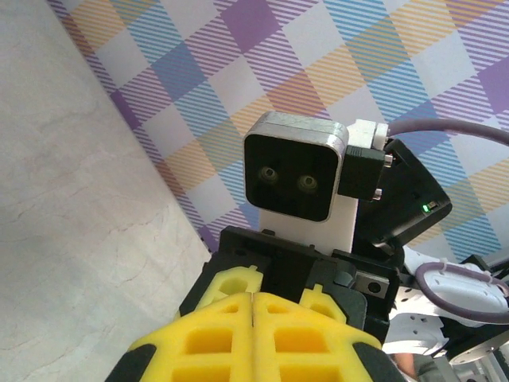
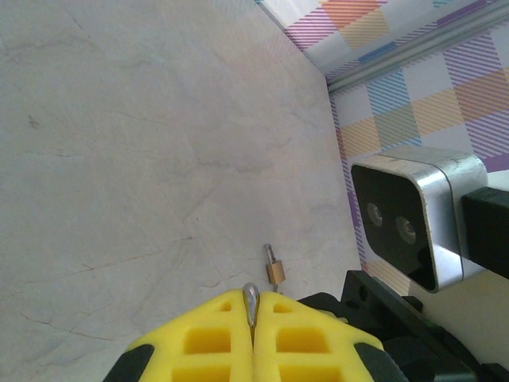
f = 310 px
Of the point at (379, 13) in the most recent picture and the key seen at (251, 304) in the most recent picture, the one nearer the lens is the key seen at (251, 304) in the most recent picture.
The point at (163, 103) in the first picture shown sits 664 mm from the camera.
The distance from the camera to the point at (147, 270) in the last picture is 246 mm.
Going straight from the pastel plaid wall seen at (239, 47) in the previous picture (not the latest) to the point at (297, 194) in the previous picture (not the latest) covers 564 mm.
